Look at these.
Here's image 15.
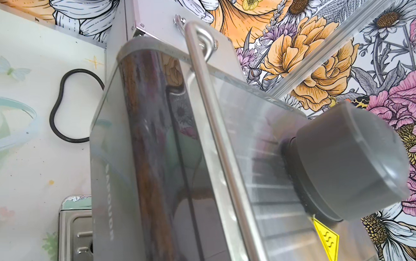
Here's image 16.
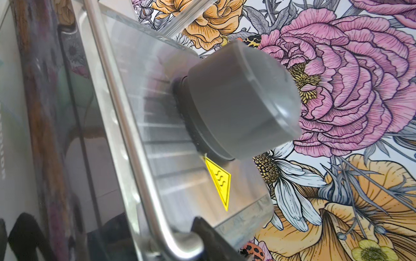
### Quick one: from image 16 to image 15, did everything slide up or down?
Down.

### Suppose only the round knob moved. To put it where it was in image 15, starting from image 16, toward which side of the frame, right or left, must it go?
Right.

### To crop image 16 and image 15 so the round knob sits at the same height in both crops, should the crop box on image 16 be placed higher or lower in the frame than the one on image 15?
Higher.

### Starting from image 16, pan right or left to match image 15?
Left.

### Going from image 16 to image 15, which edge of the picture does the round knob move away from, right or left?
Left.

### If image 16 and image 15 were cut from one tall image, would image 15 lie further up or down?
Up.

